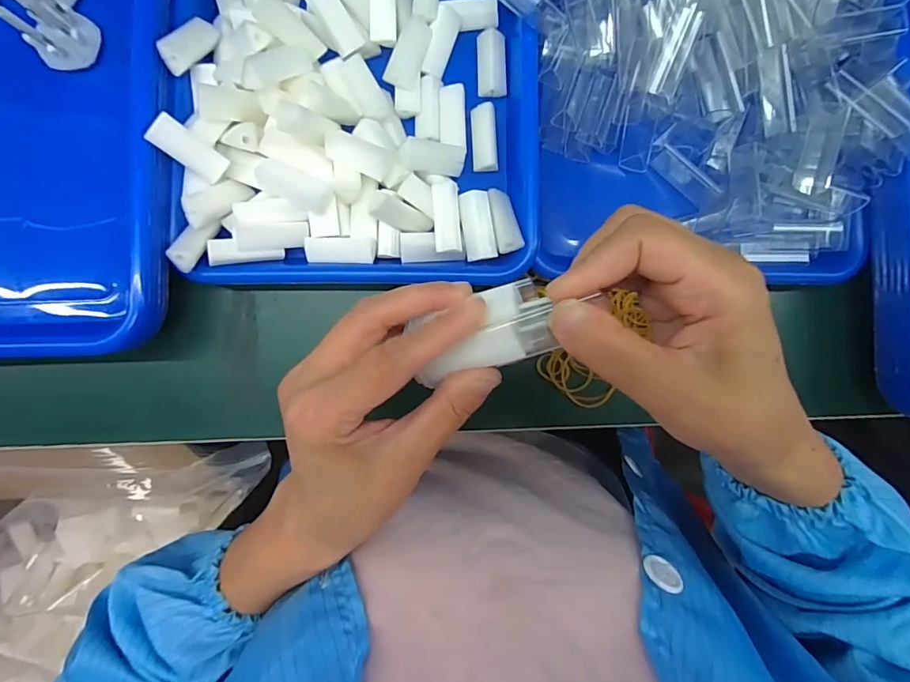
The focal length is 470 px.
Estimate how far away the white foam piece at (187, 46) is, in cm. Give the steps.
Endpoints: (163, 62), (216, 28)
True span ~ 4.2 cm
Span in the image = sqrt((216 - 163)**2 + (62 - 28)**2) = 63 px
Distance = focal length * true span / span in the image = 470 * 4.2 / 63 = 31.3 cm
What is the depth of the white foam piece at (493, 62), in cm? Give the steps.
Endpoints: (490, 28), (492, 98)
True span ~ 5.1 cm
Span in the image = sqrt((492 - 490)**2 + (98 - 28)**2) = 70 px
Distance = focal length * true span / span in the image = 470 * 5.1 / 70 = 34.2 cm
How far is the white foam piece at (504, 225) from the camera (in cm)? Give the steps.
Endpoints: (496, 188), (510, 253)
True span ~ 4.5 cm
Span in the image = sqrt((510 - 496)**2 + (253 - 188)**2) = 66 px
Distance = focal length * true span / span in the image = 470 * 4.5 / 66 = 32.0 cm
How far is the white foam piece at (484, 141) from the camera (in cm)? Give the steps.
Endpoints: (482, 103), (486, 172)
True span ~ 5.0 cm
Span in the image = sqrt((486 - 482)**2 + (172 - 103)**2) = 69 px
Distance = focal length * true span / span in the image = 470 * 5.0 / 69 = 34.1 cm
